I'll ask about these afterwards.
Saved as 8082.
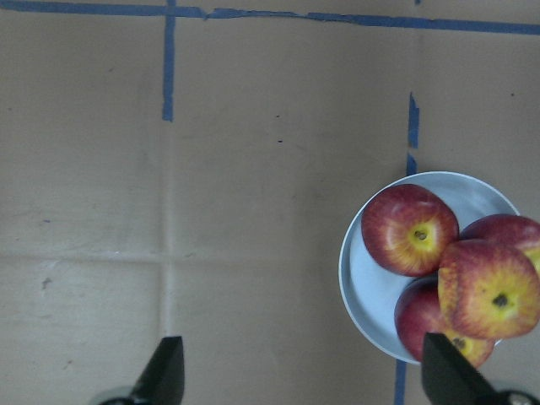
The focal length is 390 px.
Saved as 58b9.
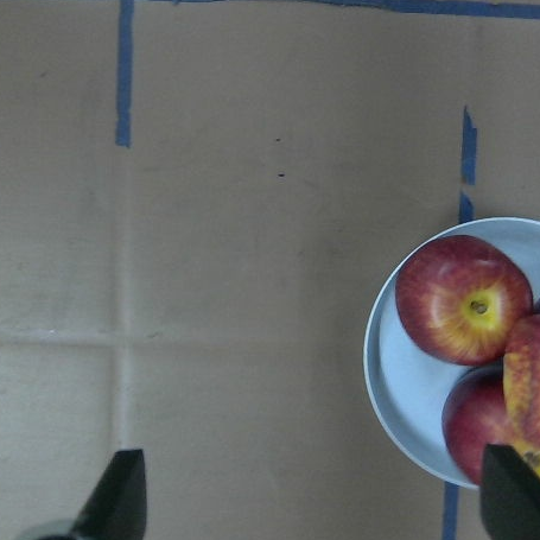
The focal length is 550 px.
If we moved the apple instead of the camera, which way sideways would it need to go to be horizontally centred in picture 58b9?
left

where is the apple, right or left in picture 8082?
right

